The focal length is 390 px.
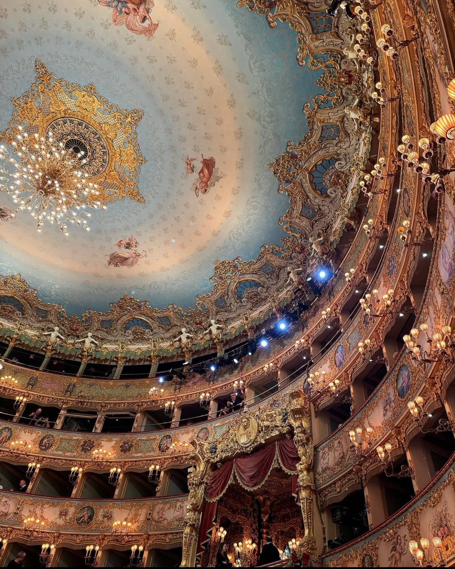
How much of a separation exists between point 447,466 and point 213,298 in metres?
13.8

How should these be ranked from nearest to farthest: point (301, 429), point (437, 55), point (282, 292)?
point (437, 55), point (301, 429), point (282, 292)

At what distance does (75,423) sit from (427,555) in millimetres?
16392

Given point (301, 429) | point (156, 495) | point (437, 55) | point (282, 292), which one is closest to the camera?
point (437, 55)

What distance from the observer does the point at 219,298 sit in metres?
19.0

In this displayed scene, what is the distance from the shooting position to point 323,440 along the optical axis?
1073 cm

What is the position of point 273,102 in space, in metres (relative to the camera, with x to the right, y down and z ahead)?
(1.66, -6.56, 14.17)

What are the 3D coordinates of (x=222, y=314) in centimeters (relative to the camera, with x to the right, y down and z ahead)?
(-23, 148, 1931)

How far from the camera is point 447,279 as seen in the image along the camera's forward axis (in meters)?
6.89

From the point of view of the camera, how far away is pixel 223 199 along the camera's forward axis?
16734mm

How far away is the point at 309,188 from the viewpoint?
15109mm

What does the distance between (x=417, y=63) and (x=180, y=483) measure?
50.8 feet

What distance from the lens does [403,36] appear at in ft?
25.2

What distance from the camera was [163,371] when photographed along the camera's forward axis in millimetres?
19844

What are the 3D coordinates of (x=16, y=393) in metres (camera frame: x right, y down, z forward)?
(-9.52, 4.93, 17.72)

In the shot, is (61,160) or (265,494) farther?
(61,160)

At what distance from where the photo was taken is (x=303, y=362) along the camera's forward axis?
15023 millimetres

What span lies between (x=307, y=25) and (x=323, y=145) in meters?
3.74

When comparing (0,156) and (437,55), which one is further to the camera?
(0,156)

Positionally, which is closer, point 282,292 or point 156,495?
point 156,495

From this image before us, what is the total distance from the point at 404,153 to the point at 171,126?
459 inches

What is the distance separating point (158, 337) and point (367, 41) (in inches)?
620

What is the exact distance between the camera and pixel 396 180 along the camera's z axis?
36.4ft
